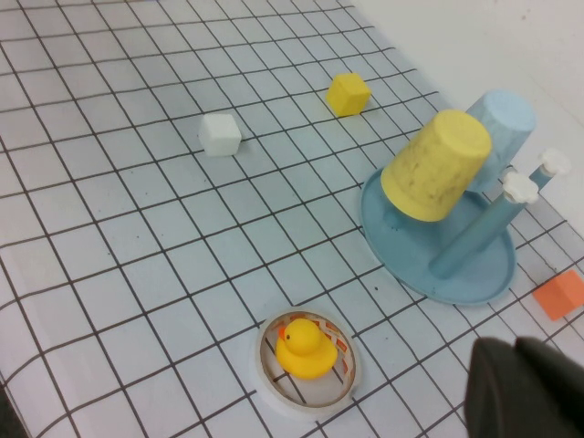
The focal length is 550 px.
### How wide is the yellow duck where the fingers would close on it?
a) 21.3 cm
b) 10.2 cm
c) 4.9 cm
c

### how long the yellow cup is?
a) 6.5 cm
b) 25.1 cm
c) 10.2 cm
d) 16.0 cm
c

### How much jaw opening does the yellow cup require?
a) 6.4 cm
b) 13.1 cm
a

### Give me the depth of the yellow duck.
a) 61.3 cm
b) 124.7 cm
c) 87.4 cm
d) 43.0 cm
d

